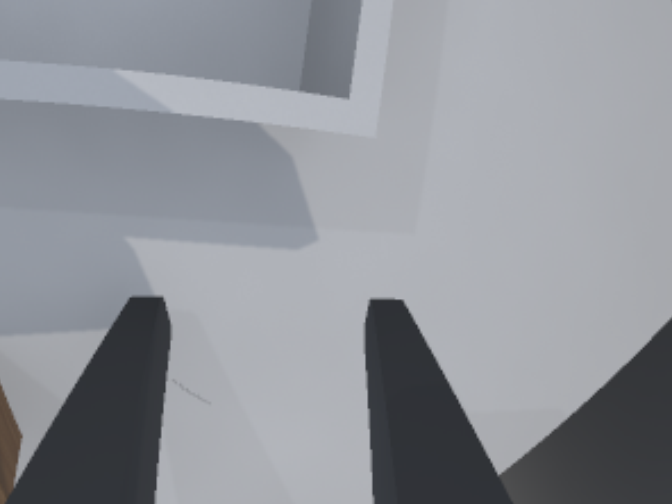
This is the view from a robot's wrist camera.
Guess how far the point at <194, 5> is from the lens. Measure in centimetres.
I'd say 10.0cm.
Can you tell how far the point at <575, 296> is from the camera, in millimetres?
That's 165mm.
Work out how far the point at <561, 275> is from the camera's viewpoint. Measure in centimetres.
Depth: 16.0cm.
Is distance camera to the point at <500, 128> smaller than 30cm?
yes
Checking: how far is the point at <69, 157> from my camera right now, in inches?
4.0in.
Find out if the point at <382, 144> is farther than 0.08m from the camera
yes
